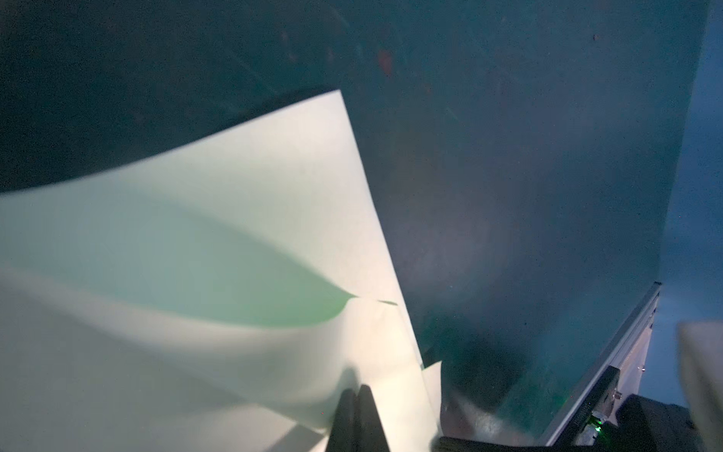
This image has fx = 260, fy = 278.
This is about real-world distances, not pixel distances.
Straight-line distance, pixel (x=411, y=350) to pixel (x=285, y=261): 0.068 metres.
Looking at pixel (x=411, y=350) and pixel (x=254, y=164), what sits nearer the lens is pixel (x=254, y=164).
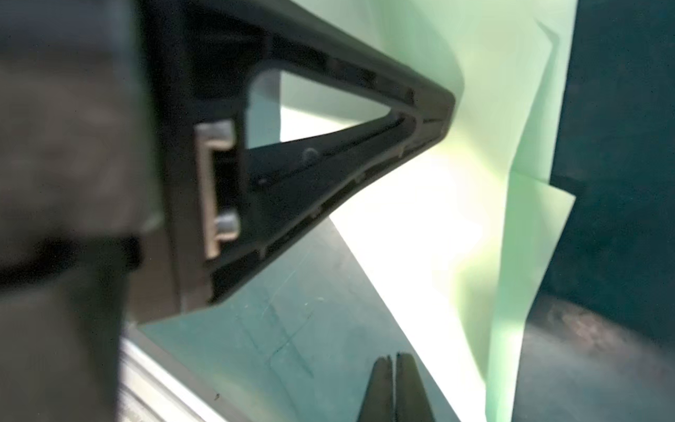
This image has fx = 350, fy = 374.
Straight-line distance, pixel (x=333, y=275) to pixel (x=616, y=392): 0.102 metres.
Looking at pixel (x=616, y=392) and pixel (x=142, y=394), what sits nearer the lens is pixel (x=616, y=392).
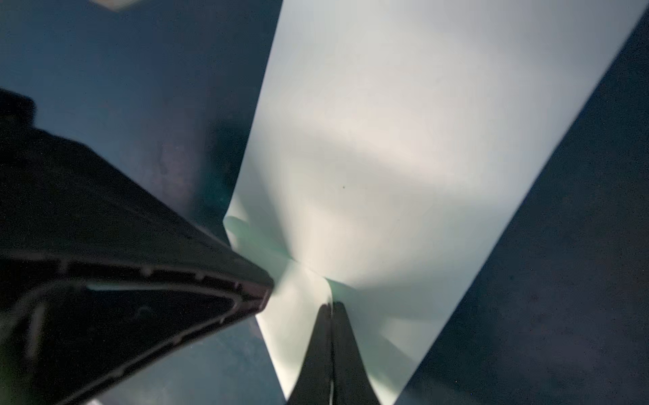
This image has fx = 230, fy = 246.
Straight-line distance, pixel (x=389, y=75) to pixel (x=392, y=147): 0.023 metres.
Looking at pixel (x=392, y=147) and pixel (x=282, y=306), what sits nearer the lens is pixel (x=392, y=147).
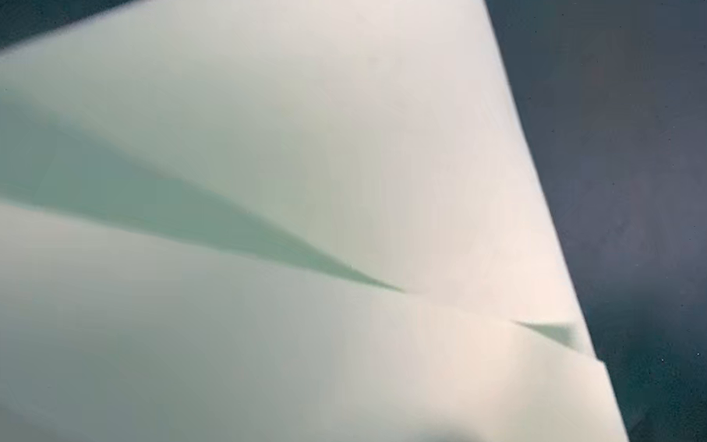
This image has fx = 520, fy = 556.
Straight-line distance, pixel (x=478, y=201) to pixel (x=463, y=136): 0.010 metres.
